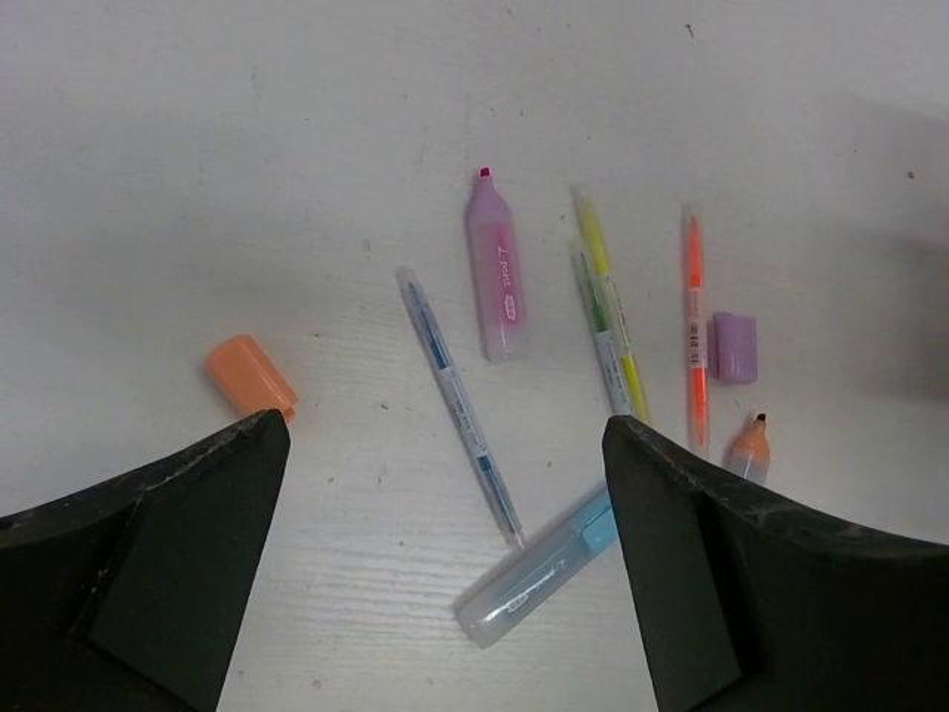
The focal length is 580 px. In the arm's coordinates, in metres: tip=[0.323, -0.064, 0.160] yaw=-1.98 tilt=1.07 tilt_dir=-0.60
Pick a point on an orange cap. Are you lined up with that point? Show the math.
Orange cap: pixel (239, 364)
Spot straight below the gripper: (354, 438)
Offset right in the image ≈ -0.055 m
Offset up in the image ≈ 0.031 m
Image right, in the arm's axes = (cos(yaw), sin(yaw)) = (cos(-1.98), sin(-1.98)) = (-0.398, -0.917)
Image up, in the arm's axes = (-sin(yaw), cos(yaw)) = (0.917, -0.398)
Move = offset right × image right + offset up × image up = -0.055 × (-0.398, -0.917) + 0.031 × (0.917, -0.398) = (0.050, 0.038) m
New position = tip + move = (0.323, -0.064) + (0.050, 0.038) = (0.373, -0.026) m
Length of the move = √(0.050² + 0.038²) = 0.063 m
Lined up (within 0.02 m)? 0.063 ≥ 0.02, so no
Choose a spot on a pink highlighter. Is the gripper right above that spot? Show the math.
Pink highlighter: pixel (498, 289)
Spot straight below the gripper: (354, 438)
Offset right in the image ≈ 0.069 m
Offset up in the image ≈ 0.076 m
Image right, in the arm's axes = (cos(yaw), sin(yaw)) = (cos(-1.98), sin(-1.98)) = (-0.398, -0.917)
Image up, in the arm's axes = (-sin(yaw), cos(yaw)) = (0.917, -0.398)
Move = offset right × image right + offset up × image up = 0.069 × (-0.398, -0.917) + 0.076 × (0.917, -0.398) = (0.042, -0.094) m
New position = tip + move = (0.323, -0.064) + (0.042, -0.094) = (0.365, -0.158) m
Length of the move = √(0.042² + (-0.094)²) = 0.103 m
Lined up (within 0.02 m)? 0.103 ≥ 0.02, so no
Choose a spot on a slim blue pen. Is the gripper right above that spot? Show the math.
Slim blue pen: pixel (420, 312)
Spot straight below the gripper: (354, 438)
Offset right in the image ≈ 0.030 m
Offset up in the image ≈ 0.063 m
Image right, in the arm's axes = (cos(yaw), sin(yaw)) = (cos(-1.98), sin(-1.98)) = (-0.398, -0.917)
Image up, in the arm's axes = (-sin(yaw), cos(yaw)) = (0.917, -0.398)
Move = offset right × image right + offset up × image up = 0.030 × (-0.398, -0.917) + 0.063 × (0.917, -0.398) = (0.046, -0.053) m
New position = tip + move = (0.323, -0.064) + (0.046, -0.053) = (0.369, -0.117) m
Length of the move = √(0.046² + (-0.053)²) = 0.070 m
Lined up (within 0.02 m)? 0.070 ≥ 0.02, so no
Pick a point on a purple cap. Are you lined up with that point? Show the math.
Purple cap: pixel (733, 334)
Spot straight below the gripper: (354, 438)
Offset right in the image ≈ 0.214 m
Offset up in the image ≈ 0.062 m
Image right, in the arm's axes = (cos(yaw), sin(yaw)) = (cos(-1.98), sin(-1.98)) = (-0.398, -0.917)
Image up, in the arm's axes = (-sin(yaw), cos(yaw)) = (0.917, -0.398)
Move = offset right × image right + offset up × image up = 0.214 × (-0.398, -0.917) + 0.062 × (0.917, -0.398) = (-0.028, -0.221) m
New position = tip + move = (0.323, -0.064) + (-0.028, -0.221) = (0.295, -0.285) m
Length of the move = √((-0.028)² + (-0.221)²) = 0.223 m
Lined up (within 0.02 m)? 0.223 ≥ 0.02, so no
